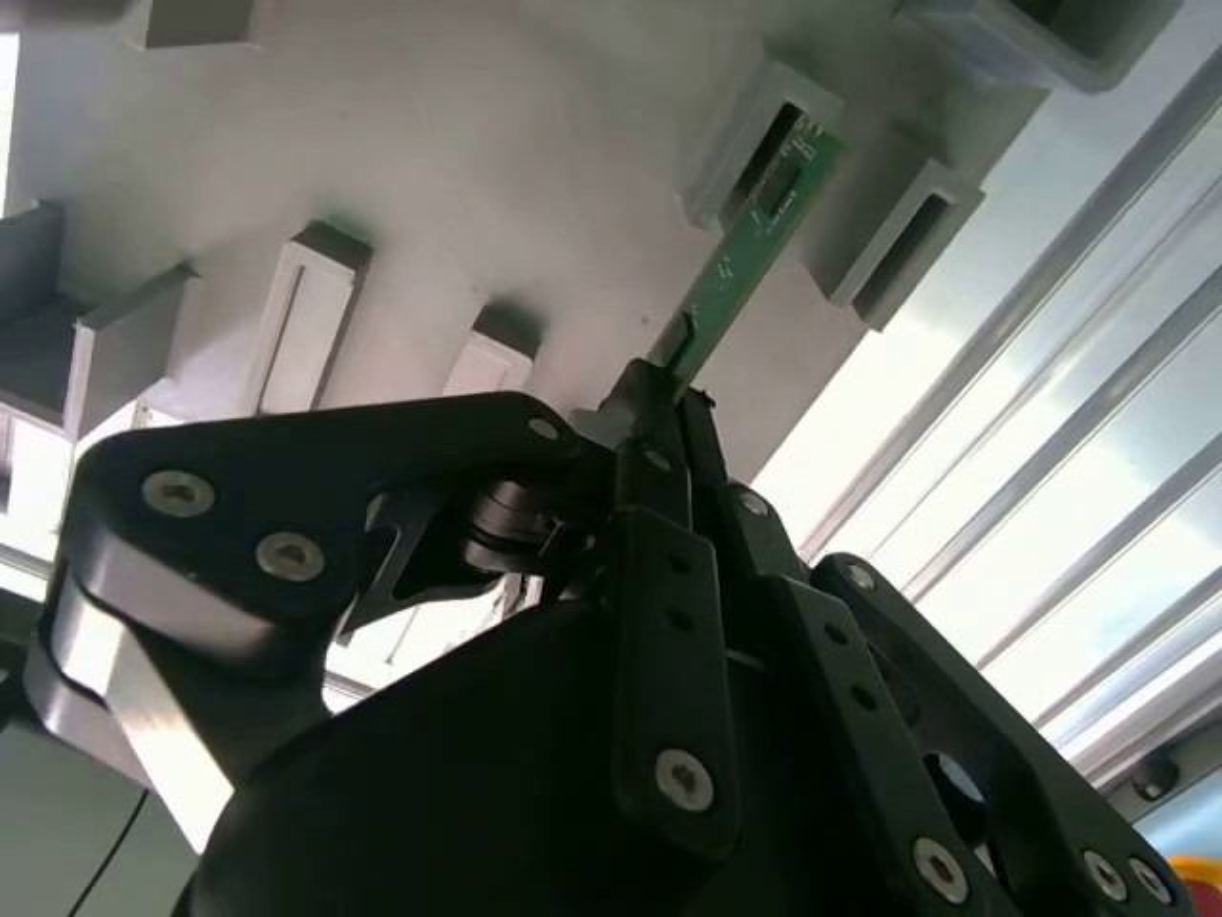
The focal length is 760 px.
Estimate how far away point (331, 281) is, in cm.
18.2
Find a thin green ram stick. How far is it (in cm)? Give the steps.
Pixel: (758, 230)
Edge pixels: (672, 373), (824, 128)
Span in pixels = sqrt((824 - 672)^2 + (373 - 128)^2) = 288 px
Physical span ≈ 5.6 cm
Distance = focal length * physical span / span in pixels = 760 * 5.6 / 288 = 14.8 cm
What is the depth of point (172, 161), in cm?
17.9
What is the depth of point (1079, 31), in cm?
13.3
